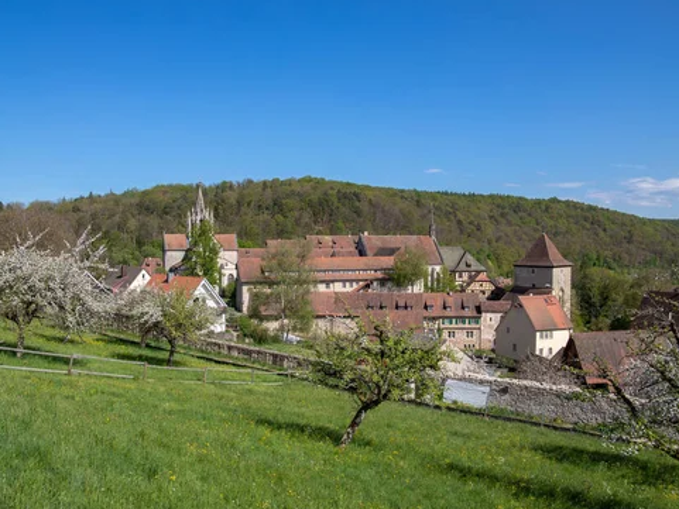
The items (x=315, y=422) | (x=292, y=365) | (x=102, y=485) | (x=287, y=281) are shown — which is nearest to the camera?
(x=102, y=485)

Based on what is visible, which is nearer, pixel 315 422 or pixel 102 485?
pixel 102 485

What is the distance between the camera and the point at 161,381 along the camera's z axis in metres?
20.7

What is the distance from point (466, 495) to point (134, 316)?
2136cm

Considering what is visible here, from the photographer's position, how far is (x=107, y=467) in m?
8.86

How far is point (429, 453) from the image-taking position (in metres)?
14.8

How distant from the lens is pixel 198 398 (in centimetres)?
1776

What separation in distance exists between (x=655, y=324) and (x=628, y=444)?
110 inches

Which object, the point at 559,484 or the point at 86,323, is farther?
the point at 86,323

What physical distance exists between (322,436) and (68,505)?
827 centimetres

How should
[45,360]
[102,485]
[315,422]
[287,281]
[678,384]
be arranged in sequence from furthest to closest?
[287,281], [45,360], [315,422], [678,384], [102,485]

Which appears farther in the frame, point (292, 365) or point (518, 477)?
point (292, 365)

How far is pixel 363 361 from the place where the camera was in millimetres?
14824

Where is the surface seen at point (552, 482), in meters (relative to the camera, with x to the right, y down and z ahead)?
(4.74, 5.10, 13.15)

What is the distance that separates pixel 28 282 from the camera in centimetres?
1973

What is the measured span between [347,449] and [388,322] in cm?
337

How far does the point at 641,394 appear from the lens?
15696 millimetres

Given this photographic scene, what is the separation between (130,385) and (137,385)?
14.5 inches

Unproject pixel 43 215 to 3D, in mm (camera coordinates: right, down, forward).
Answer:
(-31331, -4157, 60752)

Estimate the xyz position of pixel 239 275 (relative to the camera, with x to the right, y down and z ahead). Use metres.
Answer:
(-12.97, 2.77, 75.13)

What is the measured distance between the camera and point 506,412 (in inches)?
1031

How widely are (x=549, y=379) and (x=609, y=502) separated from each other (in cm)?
2447

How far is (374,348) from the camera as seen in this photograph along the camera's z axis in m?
14.4
